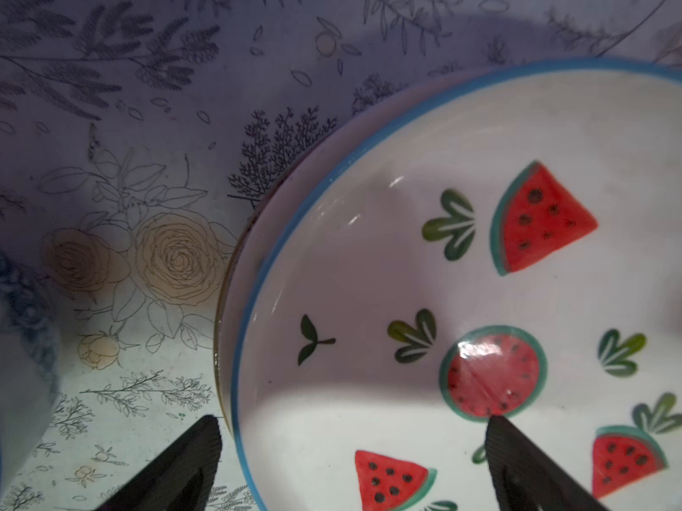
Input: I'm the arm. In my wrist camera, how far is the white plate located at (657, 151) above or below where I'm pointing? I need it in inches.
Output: up 3.1
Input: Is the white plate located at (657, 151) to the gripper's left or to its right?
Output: right
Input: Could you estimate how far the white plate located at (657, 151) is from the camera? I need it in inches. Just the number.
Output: 3.5
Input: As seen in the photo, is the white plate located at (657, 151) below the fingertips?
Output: no
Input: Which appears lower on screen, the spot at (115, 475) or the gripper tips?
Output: the spot at (115, 475)
